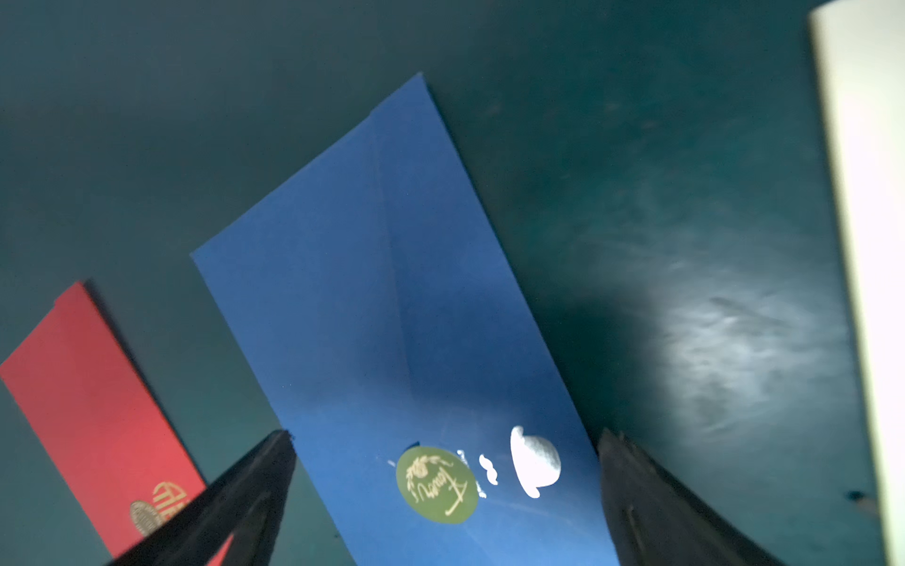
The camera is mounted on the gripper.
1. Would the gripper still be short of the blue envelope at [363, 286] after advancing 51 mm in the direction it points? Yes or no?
no
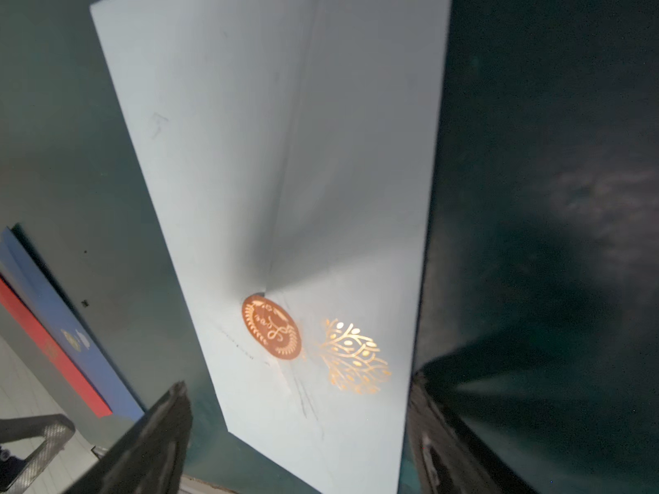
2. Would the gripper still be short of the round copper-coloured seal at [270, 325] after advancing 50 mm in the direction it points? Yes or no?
no
